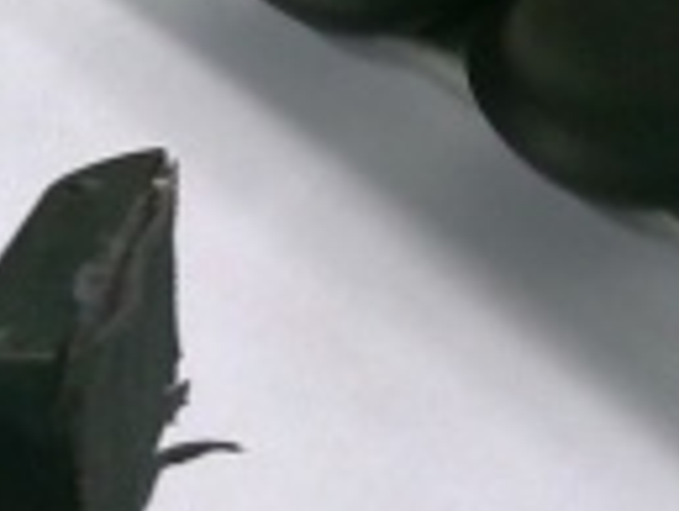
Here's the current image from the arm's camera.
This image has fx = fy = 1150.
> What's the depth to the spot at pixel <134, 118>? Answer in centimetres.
32.0 centimetres
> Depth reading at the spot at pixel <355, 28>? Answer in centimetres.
29.8 centimetres
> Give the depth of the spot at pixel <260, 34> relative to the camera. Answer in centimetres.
33.5 centimetres
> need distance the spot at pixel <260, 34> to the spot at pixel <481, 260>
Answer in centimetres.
10.3 centimetres
